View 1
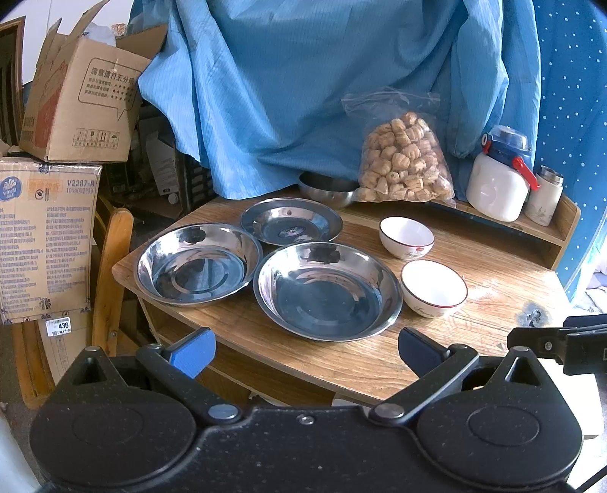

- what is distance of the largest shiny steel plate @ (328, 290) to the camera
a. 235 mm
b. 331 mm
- b
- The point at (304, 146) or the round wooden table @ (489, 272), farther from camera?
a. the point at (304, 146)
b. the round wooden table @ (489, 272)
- a
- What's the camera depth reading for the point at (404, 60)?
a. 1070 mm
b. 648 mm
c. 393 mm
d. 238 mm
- c
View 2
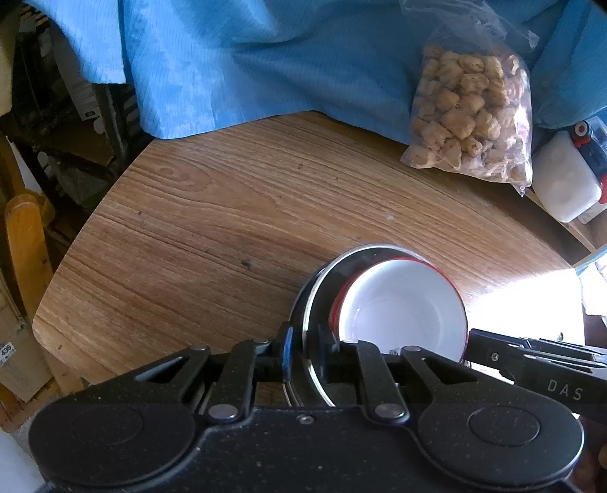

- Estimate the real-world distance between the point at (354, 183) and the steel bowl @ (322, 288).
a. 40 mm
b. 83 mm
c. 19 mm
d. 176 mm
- d
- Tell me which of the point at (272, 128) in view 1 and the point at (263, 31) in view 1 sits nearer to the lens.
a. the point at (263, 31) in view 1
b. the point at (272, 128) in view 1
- a
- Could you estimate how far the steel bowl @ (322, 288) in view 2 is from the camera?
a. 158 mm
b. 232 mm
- a
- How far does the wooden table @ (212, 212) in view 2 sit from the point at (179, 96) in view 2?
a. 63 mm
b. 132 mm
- b
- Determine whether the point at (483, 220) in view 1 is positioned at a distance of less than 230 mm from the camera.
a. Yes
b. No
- b
